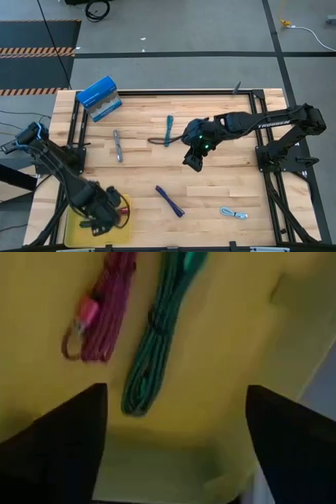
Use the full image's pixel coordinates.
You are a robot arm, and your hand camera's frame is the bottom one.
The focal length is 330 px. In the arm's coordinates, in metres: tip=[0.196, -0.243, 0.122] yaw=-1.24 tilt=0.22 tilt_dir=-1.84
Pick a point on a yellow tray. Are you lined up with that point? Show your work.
Yellow tray: pixel (34, 309)
Going straight down, the gripper lands at: (133, 290)
Offset right in the image: about -0.064 m
Offset up in the image: about -0.014 m
Image right, in the arm's axes = (cos(yaw), sin(yaw)) = (cos(-1.24), sin(-1.24)) = (0.325, -0.946)
Image up, in the arm's axes = (-sin(yaw), cos(yaw)) = (0.946, 0.325)
Move = offset right * image right + offset up * image up = -0.064 * (0.325, -0.946) + (-0.014) * (0.946, 0.325) = (-0.034, 0.056) m
New position = tip + move = (0.196, -0.243) + (-0.034, 0.056) = (0.162, -0.187) m
Length of the move = sqrt((-0.034)^2 + 0.056^2) = 0.066 m
Lined up (within 0.02 m)? 0.066 >= 0.02, so no
